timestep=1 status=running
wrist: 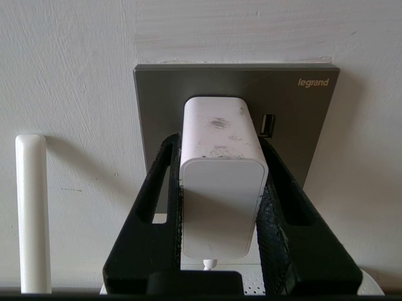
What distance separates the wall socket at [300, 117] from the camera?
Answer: approx. 129 millimeters
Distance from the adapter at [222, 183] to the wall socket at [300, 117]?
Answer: approx. 59 millimeters
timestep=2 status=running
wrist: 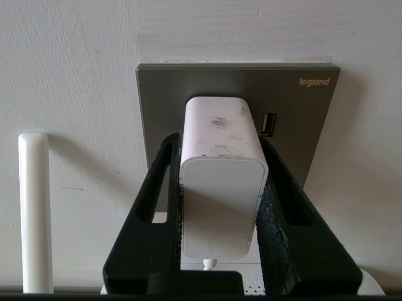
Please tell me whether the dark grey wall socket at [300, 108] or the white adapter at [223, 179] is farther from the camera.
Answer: the dark grey wall socket
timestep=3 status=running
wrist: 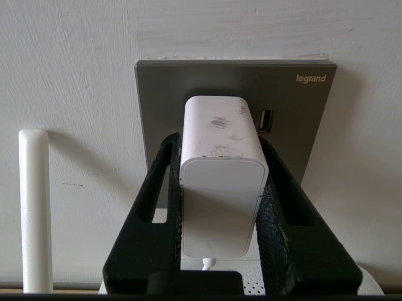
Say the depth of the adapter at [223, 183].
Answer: approx. 98 millimeters
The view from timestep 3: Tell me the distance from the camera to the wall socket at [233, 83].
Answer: approx. 123 millimeters
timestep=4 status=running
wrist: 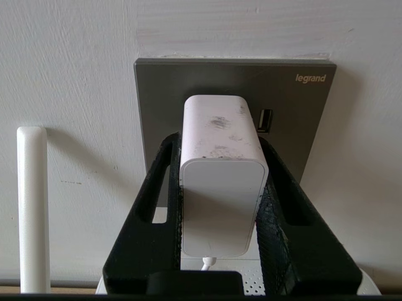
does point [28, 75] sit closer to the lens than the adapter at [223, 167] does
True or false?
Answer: false
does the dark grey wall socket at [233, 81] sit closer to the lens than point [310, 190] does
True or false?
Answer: true
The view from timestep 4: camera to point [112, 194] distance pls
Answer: approx. 176 millimeters
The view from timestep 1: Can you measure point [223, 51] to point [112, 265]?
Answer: approx. 94 millimeters
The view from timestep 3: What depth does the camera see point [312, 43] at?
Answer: approx. 120 millimeters
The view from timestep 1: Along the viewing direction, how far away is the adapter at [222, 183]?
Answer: approx. 95 millimeters
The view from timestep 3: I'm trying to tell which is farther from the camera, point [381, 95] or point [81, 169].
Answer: point [81, 169]
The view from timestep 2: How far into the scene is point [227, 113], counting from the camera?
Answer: approx. 115 millimeters
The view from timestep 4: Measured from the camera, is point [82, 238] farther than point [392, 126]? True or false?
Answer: true
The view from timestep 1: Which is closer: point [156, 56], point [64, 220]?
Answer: point [156, 56]
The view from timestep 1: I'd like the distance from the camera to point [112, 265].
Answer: approx. 67 millimeters
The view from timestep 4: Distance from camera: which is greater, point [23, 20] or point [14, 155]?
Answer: point [14, 155]
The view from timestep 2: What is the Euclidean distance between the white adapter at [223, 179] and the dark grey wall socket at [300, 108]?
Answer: approx. 58 millimeters
